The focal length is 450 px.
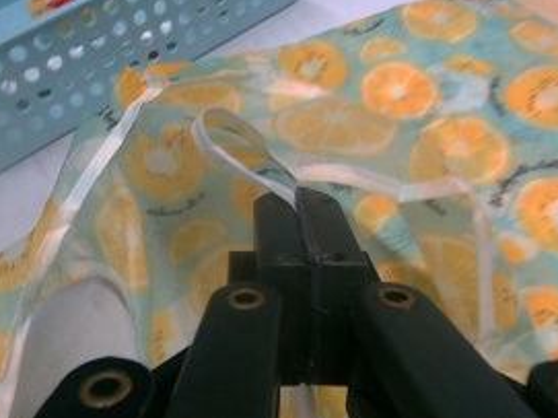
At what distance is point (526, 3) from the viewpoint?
361mm

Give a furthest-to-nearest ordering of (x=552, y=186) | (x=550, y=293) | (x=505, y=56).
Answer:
1. (x=505, y=56)
2. (x=552, y=186)
3. (x=550, y=293)

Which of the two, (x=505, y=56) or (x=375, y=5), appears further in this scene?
(x=375, y=5)

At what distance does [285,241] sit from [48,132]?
259 mm

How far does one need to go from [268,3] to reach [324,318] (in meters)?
0.314

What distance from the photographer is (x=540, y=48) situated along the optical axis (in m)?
0.290

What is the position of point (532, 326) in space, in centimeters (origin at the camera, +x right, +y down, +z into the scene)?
(11.0, 5.1, 20.1)

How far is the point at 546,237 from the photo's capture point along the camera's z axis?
8.91 inches

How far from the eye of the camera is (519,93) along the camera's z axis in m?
0.273

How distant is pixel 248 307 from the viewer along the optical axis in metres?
0.070

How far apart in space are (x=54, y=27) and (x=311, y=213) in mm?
222

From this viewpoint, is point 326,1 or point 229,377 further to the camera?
point 326,1

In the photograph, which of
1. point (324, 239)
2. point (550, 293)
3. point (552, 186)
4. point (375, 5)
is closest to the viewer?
point (324, 239)

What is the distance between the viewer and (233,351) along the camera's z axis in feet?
0.198

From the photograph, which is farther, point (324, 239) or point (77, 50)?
point (77, 50)

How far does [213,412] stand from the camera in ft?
0.164

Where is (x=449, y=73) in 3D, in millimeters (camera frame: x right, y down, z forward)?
(108, -87, 290)

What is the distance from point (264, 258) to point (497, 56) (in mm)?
272

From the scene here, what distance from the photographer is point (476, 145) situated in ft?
0.852

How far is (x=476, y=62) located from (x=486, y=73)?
0.010 metres

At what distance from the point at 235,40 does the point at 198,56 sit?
32 millimetres

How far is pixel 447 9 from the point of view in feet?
1.050

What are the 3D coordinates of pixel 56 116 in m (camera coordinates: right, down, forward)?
(-0.146, -0.061, 0.284)
